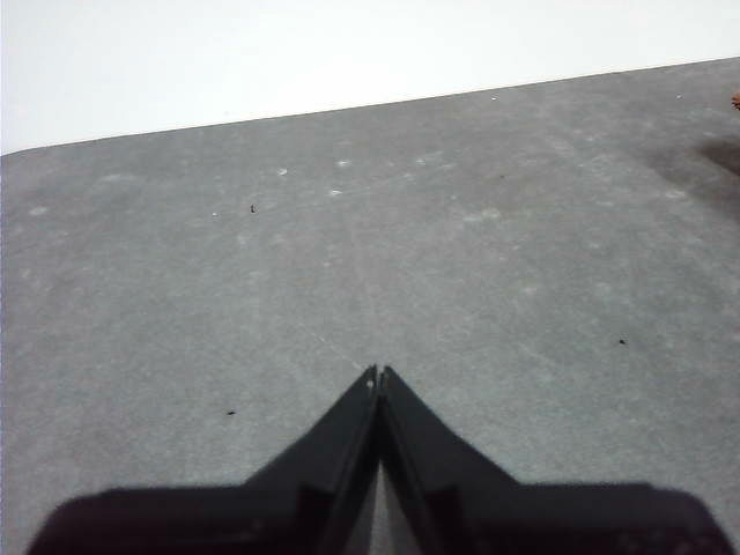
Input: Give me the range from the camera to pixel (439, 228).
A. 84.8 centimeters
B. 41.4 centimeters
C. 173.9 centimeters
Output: B
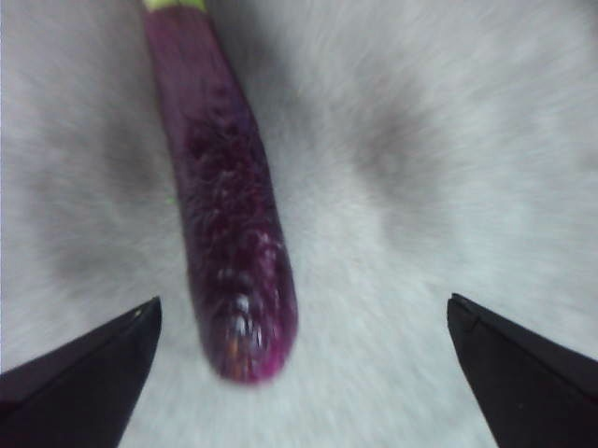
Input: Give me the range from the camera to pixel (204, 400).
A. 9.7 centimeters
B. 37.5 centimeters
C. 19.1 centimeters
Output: C
